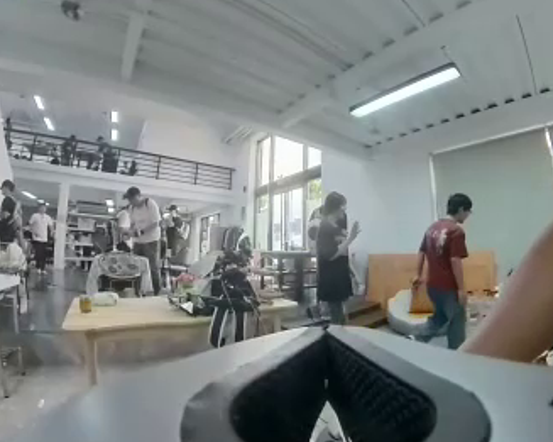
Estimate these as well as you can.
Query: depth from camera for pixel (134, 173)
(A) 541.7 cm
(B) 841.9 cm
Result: (A) 541.7 cm
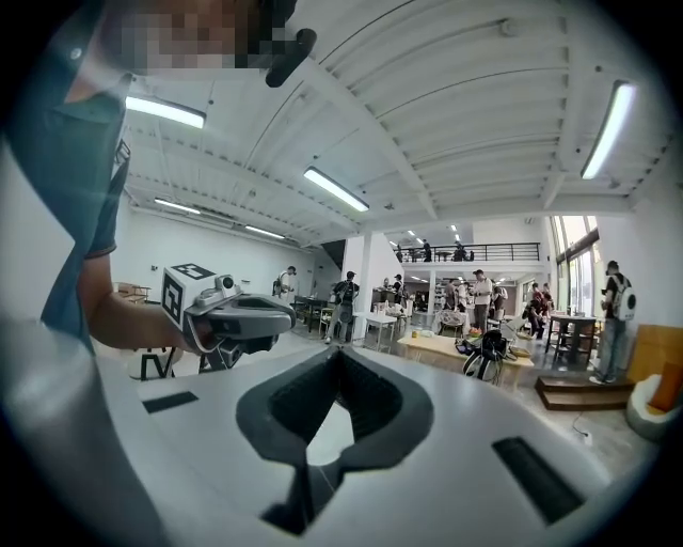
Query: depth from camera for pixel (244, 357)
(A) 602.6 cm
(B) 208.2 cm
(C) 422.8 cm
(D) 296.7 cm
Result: (B) 208.2 cm
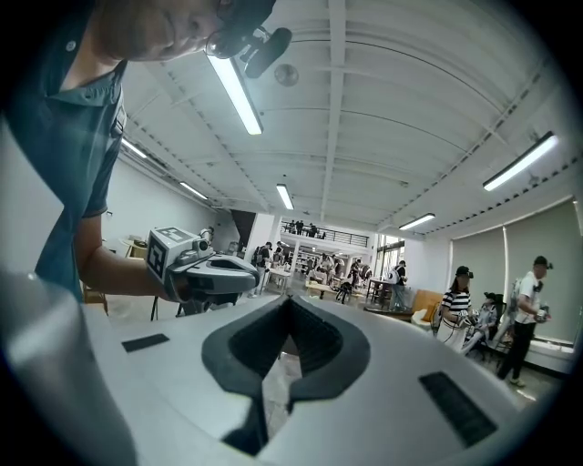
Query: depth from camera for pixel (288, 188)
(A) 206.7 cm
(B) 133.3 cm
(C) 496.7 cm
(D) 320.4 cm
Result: (D) 320.4 cm
